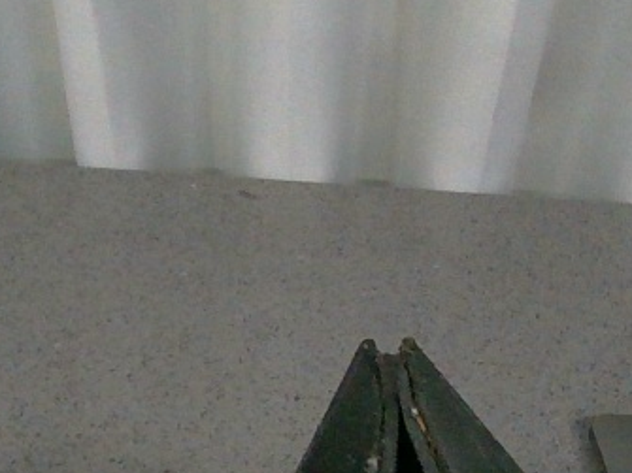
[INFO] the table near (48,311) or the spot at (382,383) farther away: The table near (48,311)
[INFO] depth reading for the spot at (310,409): 41.5 cm
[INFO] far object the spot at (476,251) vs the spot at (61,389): The spot at (476,251)
